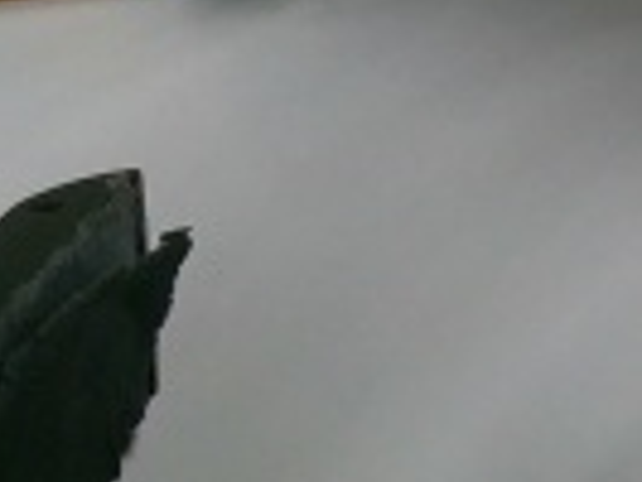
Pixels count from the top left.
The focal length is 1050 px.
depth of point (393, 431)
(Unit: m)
The camera is separated from point (393, 431) by 0.170 metres.
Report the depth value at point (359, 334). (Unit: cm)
Measured from the camera, point (359, 334) is 18.0 centimetres away.
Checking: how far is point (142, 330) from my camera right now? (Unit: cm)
From the lens, point (142, 330) is about 9.0 centimetres away.
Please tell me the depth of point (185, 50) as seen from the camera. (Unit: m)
The estimated depth of point (185, 50) from the camera is 0.219 metres.
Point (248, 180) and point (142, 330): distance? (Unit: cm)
Point (248, 180) and point (142, 330) sit about 11.1 centimetres from each other.
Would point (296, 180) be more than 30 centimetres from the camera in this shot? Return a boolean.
false
